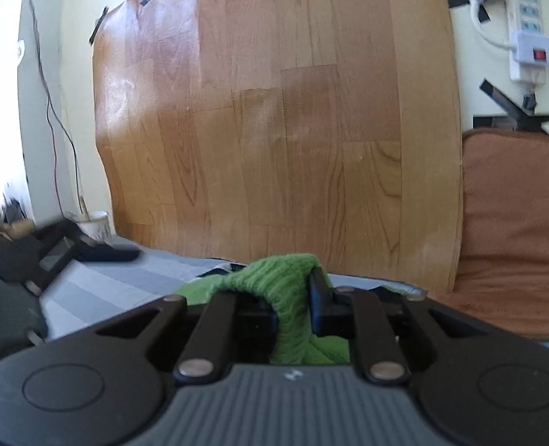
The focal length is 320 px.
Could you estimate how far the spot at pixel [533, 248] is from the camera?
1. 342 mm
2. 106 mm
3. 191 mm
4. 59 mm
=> 1
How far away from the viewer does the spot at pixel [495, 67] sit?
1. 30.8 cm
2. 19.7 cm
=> 1
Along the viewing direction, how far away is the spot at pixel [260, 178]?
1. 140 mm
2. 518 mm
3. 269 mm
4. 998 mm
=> 2
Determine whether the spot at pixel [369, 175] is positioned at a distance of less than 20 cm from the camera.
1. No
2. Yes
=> 1
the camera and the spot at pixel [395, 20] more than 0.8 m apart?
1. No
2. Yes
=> 1
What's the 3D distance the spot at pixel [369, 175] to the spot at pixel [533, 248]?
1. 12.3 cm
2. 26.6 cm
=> 2
